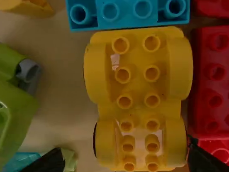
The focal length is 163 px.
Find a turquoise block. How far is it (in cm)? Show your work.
Position in the image: (127, 11)
Opposite edges: (67, 12), (189, 12)
Apparent span = 189 - 67 = 122 px
Real span ~ 6.4 cm
Depth = focal length * real span / apparent span = 163 * 6.4 / 122 = 8.6 cm
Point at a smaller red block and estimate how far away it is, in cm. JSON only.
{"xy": [224, 154], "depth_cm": 10.4}
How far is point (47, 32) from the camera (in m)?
0.109
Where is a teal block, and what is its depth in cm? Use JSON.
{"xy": [22, 162], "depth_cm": 14.1}
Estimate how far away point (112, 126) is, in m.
0.096
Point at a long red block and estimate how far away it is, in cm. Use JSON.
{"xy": [224, 78], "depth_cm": 8.9}
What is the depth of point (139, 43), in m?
0.086
